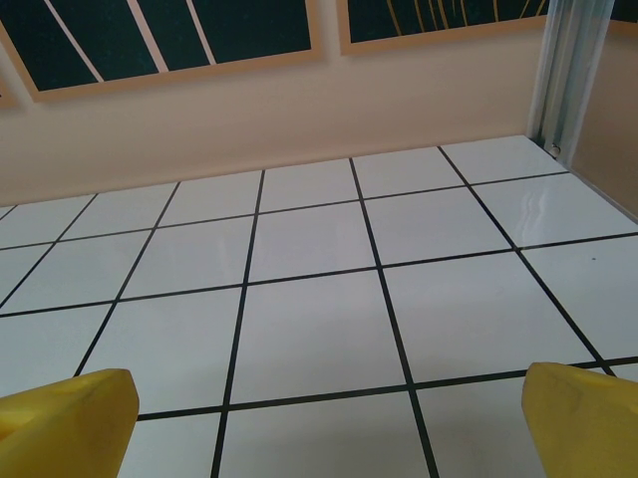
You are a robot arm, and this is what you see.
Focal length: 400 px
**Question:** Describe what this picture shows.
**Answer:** An empty white tiled surface with dark grout lines lies between two yellow gripper fingers, with a beige wall and dark framed panels behind it.

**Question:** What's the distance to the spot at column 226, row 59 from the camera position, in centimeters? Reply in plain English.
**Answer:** It's roughly 43 cm from the lens.

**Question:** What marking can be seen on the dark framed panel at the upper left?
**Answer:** Pale slanted stripes

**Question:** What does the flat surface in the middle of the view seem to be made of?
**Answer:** It seems to be made of glossy ceramic tiles.

